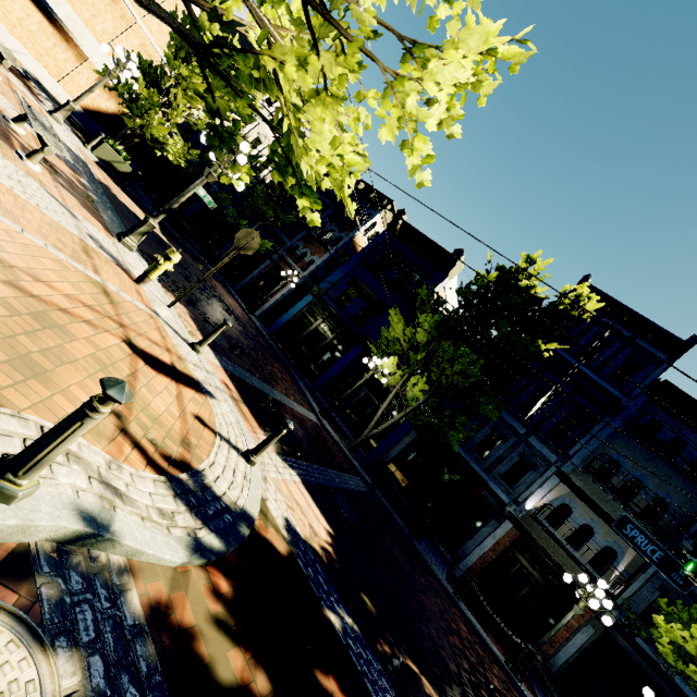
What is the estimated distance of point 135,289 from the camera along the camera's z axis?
6496mm

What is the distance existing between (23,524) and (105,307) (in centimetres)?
362

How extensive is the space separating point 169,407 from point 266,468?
204 centimetres

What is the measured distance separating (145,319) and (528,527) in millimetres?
16185

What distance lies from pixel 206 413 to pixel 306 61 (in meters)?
4.73

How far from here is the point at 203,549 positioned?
312cm

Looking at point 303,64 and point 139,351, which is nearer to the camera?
point 303,64

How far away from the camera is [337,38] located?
6.29 feet

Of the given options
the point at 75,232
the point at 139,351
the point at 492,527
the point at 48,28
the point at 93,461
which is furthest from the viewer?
the point at 48,28

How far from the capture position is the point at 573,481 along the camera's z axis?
577 inches

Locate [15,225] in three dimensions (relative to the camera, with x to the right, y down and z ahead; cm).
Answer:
(-413, -152, 433)

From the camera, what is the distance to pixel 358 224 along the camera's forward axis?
23094 mm

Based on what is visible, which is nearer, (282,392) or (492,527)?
(282,392)

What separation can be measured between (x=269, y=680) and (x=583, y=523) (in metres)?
15.9

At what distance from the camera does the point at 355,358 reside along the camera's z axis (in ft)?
64.2

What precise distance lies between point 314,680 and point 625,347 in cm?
1866

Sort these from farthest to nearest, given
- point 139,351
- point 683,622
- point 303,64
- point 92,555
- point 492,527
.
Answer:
point 492,527, point 683,622, point 139,351, point 92,555, point 303,64

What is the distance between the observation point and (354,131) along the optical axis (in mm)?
2973

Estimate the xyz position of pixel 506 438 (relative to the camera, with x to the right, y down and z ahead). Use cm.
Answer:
(730, 414, 1605)

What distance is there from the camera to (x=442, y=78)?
2098 millimetres

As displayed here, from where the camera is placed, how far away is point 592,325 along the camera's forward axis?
1689cm

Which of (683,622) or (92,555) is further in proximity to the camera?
(683,622)

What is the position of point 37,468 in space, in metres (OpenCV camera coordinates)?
(-1.76, 0.68, 1.98)
